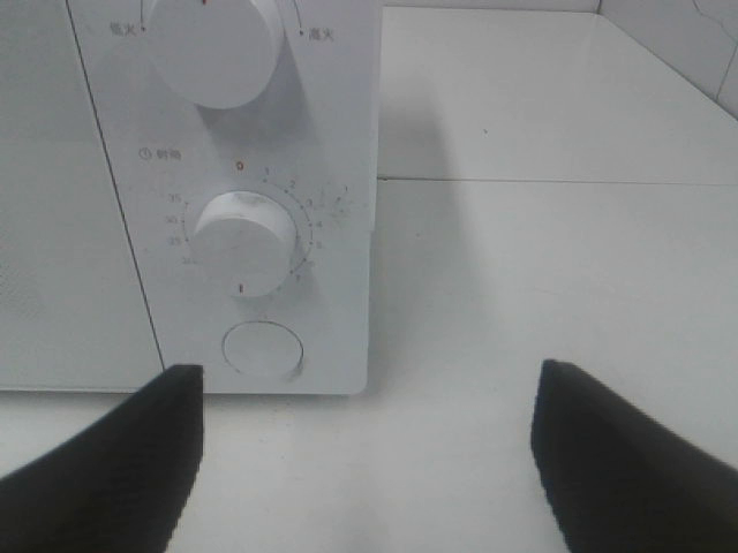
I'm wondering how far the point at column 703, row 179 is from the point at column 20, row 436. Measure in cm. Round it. 54 cm
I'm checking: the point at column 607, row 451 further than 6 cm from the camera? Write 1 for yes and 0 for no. 1
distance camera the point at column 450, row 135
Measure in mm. 568 mm
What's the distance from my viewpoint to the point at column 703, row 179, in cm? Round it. 51 cm
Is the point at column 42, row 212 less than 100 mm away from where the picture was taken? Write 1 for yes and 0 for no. 0
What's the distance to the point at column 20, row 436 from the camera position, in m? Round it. 0.27 m
